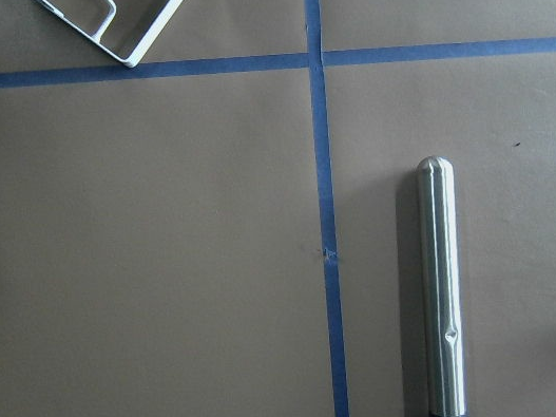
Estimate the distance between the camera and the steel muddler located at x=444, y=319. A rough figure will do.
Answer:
Looks like 32 cm.
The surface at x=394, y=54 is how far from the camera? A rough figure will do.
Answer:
Approximately 34 cm.
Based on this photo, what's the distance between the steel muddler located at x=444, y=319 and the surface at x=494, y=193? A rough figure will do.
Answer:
Looks like 9 cm.
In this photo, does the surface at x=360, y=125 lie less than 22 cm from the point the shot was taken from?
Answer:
No
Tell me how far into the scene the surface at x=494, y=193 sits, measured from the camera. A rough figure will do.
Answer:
Depth: 34 cm.
